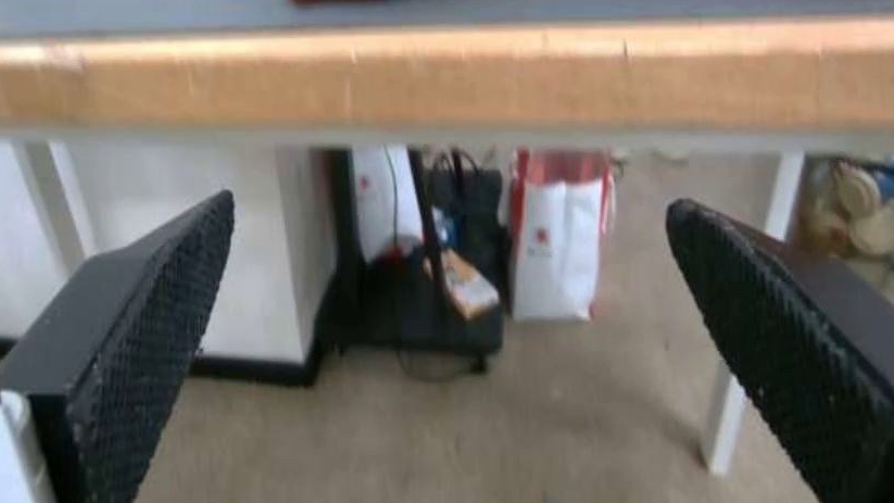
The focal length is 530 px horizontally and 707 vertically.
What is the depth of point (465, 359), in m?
1.187
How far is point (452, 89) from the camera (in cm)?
20.0
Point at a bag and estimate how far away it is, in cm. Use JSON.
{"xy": [563, 203], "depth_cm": 117.4}
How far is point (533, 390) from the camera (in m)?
1.104
